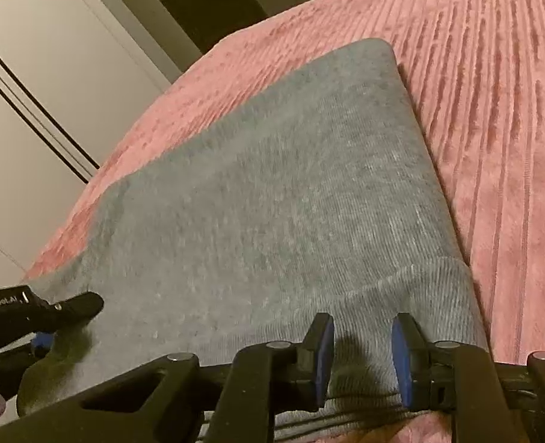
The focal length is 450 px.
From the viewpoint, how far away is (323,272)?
16.5 centimetres

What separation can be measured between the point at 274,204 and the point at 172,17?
3.325 m

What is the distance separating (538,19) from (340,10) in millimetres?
276

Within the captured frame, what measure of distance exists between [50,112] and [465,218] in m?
1.586

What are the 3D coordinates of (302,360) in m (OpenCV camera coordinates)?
(0.006, 0.031, 0.097)

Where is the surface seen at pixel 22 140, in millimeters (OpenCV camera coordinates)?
(-892, -274, 1367)

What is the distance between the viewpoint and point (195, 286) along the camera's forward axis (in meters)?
0.218

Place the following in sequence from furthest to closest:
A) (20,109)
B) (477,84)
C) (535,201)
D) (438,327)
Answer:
(20,109), (477,84), (535,201), (438,327)

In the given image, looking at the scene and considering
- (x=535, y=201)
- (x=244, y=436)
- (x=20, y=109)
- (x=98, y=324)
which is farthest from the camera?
(x=20, y=109)

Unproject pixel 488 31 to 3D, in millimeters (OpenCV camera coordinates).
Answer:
(133, -125, 243)

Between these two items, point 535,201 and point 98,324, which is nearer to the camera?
point 535,201

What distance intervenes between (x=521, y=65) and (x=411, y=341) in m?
0.179

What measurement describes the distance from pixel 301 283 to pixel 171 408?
3.98 inches

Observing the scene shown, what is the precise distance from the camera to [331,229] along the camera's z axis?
17.6 cm

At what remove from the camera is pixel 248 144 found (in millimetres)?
271

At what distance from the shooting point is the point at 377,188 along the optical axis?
0.563 feet

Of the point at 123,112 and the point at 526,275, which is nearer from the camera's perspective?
the point at 526,275

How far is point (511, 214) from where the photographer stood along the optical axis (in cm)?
15.1

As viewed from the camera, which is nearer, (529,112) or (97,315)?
(529,112)

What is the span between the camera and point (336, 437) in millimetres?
127

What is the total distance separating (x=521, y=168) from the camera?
0.522 ft

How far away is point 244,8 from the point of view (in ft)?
9.096

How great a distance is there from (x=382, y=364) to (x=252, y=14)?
3.049 m
